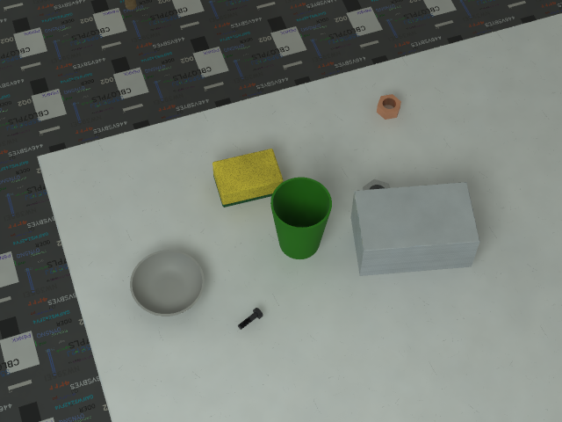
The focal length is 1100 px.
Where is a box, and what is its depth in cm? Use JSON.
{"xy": [414, 229], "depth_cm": 147.0}
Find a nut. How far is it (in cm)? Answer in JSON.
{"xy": [390, 102], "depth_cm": 166.1}
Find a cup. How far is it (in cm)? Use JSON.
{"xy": [300, 212], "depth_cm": 152.9}
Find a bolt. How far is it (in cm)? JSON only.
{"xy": [251, 317], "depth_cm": 146.8}
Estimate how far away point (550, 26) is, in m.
1.75
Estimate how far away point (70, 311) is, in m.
2.37
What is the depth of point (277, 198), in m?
1.47
